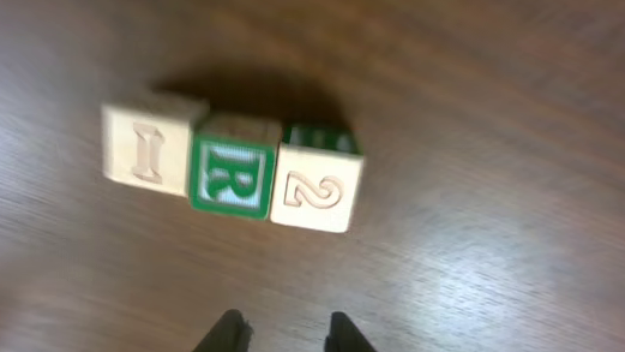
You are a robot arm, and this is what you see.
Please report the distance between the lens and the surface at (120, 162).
0.137 metres from the camera.
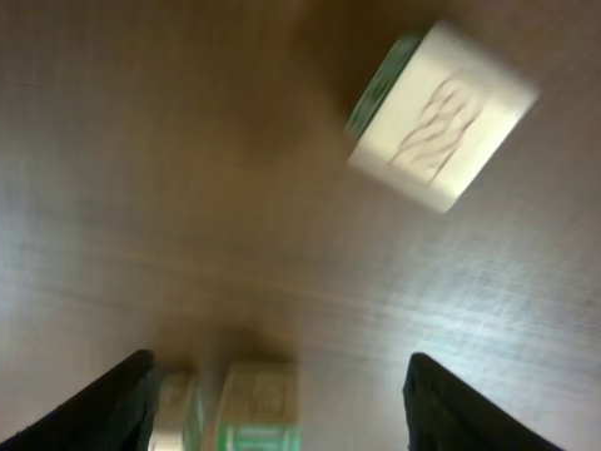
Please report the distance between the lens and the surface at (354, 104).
0.126 metres from the camera.
